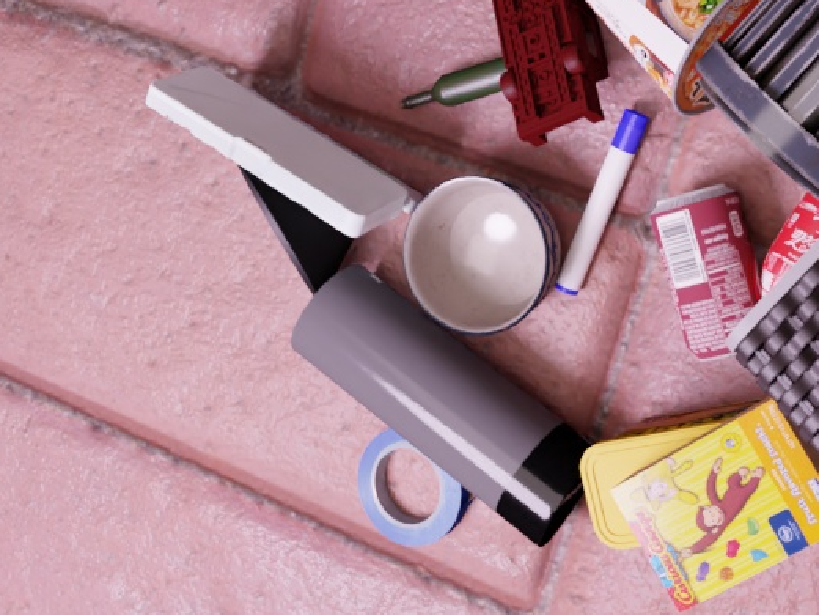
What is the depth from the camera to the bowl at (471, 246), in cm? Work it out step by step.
Edges: (478, 176), (478, 335)
Actual size across the view ≈ 11.7 cm
Apparent size = 335 - 176 = 159 px
Focal length ≈ 1440 px
Depth = focal length * actual size / apparent size = 1440 * 11.7 / 159 = 106.0 cm
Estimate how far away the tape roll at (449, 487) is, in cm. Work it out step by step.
Edges: (361, 455), (454, 528)
Actual size across the view ≈ 9.2 cm
Apparent size = sqrt((454 - 361)^2 + (528 - 455)^2) = 118 px
Depth = focal length * actual size / apparent size = 1440 * 9.2 / 118 = 112.3 cm
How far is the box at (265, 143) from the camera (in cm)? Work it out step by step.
Edges: (163, 78), (391, 220)
Actual size across the view ≈ 19.8 cm
Apparent size = sqrt((391 - 163)^2 + (220 - 78)^2) = 269 px
Depth = focal length * actual size / apparent size = 1440 * 19.8 / 269 = 106.0 cm
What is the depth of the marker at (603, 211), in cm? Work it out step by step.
Edges: (639, 111), (565, 295)
Actual size across the view ≈ 14.4 cm
Apparent size = sqrt((639 - 565)^2 + (295 - 111)^2) = 198 px
Depth = focal length * actual size / apparent size = 1440 * 14.4 / 198 = 104.7 cm
